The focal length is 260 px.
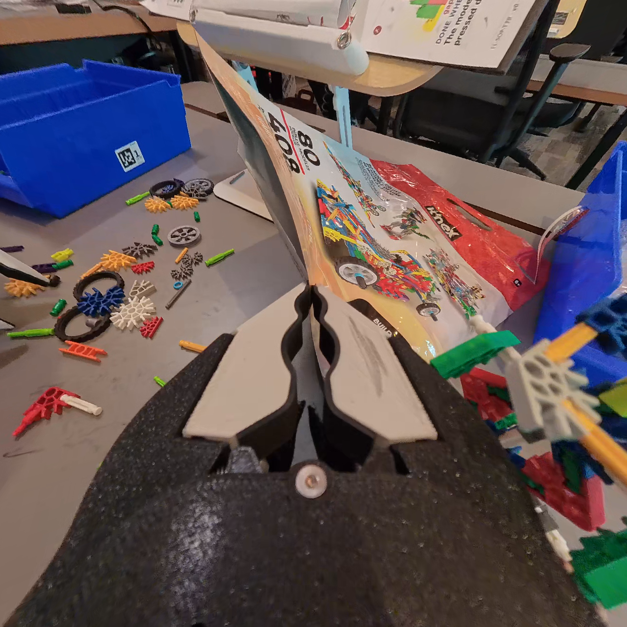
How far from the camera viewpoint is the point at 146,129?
0.407 metres

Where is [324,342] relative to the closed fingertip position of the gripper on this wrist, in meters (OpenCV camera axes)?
(0.004, 0.026, -0.046)

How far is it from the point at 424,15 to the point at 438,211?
0.567ft

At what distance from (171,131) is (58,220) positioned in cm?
23.2

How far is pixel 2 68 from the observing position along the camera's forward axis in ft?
1.771

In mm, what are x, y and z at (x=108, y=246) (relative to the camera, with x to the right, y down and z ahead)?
(-248, -81, 319)

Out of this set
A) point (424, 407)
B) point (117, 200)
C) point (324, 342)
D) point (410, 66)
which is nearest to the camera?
point (424, 407)

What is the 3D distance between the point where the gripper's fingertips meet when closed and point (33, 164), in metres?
0.387

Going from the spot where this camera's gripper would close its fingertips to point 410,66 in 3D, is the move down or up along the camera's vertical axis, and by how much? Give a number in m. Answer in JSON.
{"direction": "up", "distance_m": 0.179}

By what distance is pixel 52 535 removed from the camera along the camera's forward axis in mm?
156

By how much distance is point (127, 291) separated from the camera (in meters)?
0.276

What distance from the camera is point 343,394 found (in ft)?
0.242

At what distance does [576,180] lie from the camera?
1.423m

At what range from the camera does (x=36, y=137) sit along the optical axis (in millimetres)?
294

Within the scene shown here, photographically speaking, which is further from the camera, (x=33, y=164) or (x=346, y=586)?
(x=33, y=164)

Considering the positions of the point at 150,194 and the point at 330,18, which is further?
the point at 150,194

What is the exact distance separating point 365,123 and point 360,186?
2.746 metres

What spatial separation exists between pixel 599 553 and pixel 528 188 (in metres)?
0.533

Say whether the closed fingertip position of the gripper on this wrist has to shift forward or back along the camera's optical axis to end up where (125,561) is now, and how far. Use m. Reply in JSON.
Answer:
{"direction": "back", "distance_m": 0.111}

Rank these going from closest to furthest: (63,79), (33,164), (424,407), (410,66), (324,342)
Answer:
(424,407), (324,342), (410,66), (33,164), (63,79)

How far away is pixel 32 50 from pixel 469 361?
977mm

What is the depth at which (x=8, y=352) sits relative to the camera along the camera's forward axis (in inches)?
9.04

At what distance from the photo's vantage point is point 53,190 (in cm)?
32.8

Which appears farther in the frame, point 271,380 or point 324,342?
point 324,342

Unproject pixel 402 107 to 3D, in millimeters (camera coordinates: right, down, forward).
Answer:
(414, -954, 1220)

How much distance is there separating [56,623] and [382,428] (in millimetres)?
62

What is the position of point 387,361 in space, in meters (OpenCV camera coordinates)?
(0.024, 0.016, 0.085)
